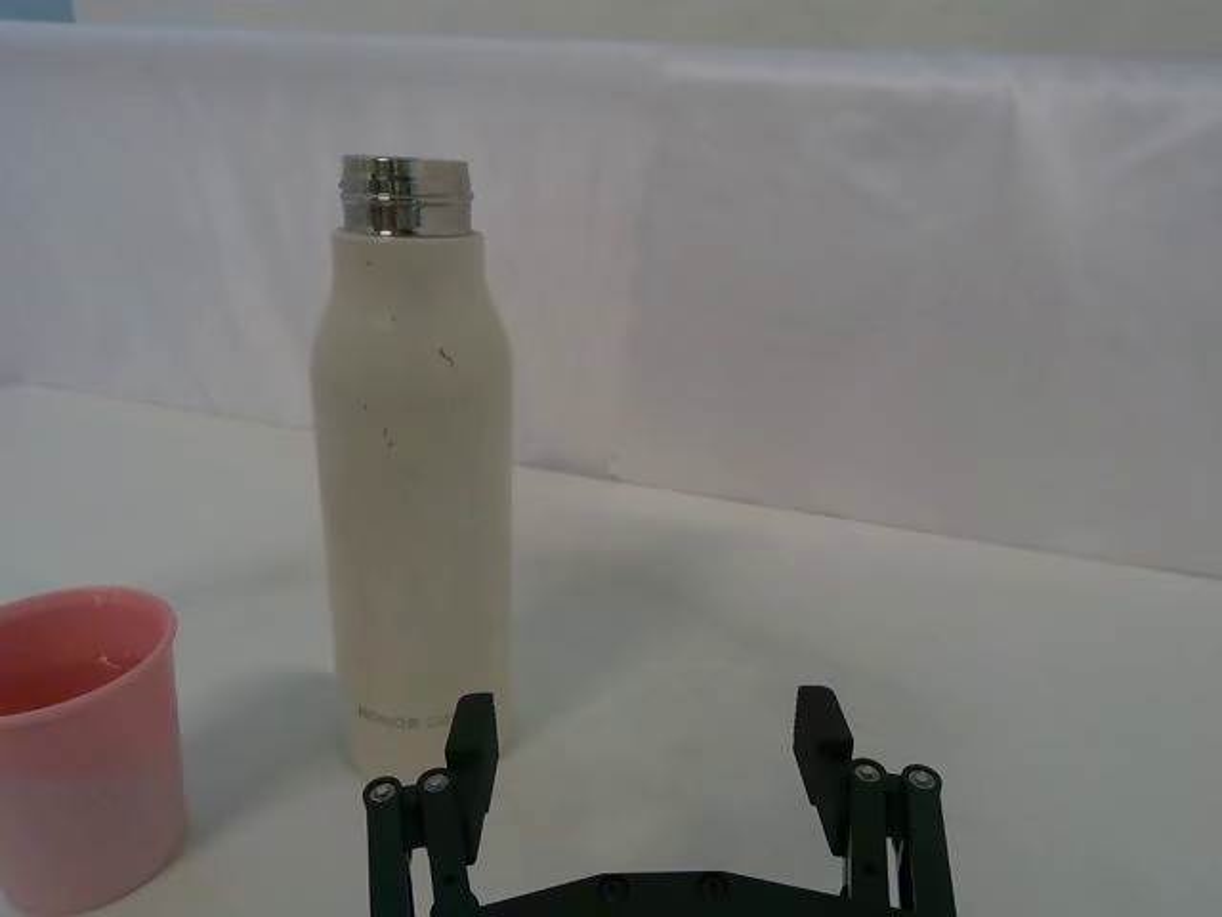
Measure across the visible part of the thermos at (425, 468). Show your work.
True size ≈ 6.7 cm
Endpoints: (317, 468), (510, 468)
Apparent size = 510 − 317 = 193 px
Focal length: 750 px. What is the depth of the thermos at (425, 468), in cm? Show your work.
Depth = focal length × true size / apparent size = 750 × 6.7 / 193 = 26.0 cm
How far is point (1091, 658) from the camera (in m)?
0.410
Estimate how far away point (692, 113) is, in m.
0.485
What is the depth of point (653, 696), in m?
0.360
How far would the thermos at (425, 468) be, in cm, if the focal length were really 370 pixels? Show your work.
Depth = focal length × true size / apparent size = 370 × 6.7 / 193 = 12.8 cm
